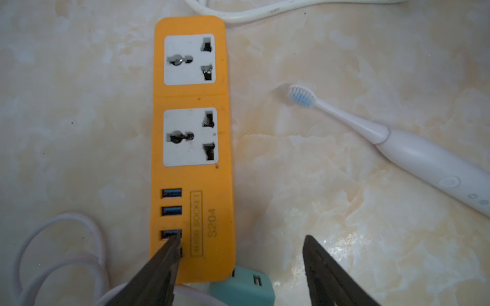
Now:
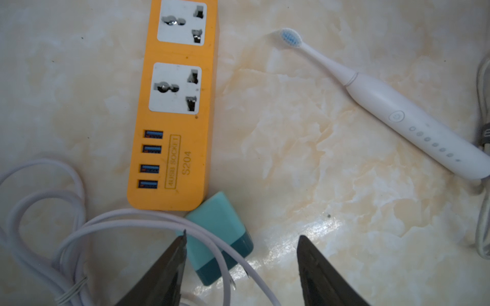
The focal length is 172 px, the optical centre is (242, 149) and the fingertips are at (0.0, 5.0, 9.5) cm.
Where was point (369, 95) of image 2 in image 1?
[410, 157]
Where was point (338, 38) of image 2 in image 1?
[358, 82]
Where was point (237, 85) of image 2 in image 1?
[243, 155]
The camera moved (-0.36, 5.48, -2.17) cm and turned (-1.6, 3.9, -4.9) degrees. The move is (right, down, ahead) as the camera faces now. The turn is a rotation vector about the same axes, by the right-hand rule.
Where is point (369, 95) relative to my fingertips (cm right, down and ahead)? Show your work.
Same point in image 1: (410, 157)
Lens distortion: small
With the camera's turn undone = (410, 157) rotated by (1.6, -3.9, 4.9) degrees = (387, 165)
Parallax in y = 165 − 95 = 70 px
Pixels from centre = 165 − 149 = 16 px
Depth = (focal length × move down − pixels from centre × move ahead) / parallax = (172 × 5.48 − 16 × (-2.17)) / 70 = (942.56 − (-34.72)) / 70 = 977.28 / 70 = 14.0 cm
Right of the camera ≈ 10.4 cm
Down from the camera ≈ -4.1 cm
From the fingertips = (right, down, depth) − fingertips = (10.4, -4.1, 14.0) − (0.0, 5.0, 9.5) = (10.4, -9.1, 4.5) cm
Between the fingers? no
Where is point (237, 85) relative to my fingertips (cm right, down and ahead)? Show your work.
Same point in image 1: (243, 155)
Lens distortion: small, but non-square pixels can throw off triangulation
Estimated depth ≈ 15.6 cm
Right of the camera ≈ -0.5 cm
Down from the camera ≈ -5.4 cm
From the fingertips = (right, down, depth) − fingertips = (-0.5, -5.4, 15.6) − (0.0, 5.0, 9.5) = (-0.5, -10.4, 6.1) cm
Between the fingers? no
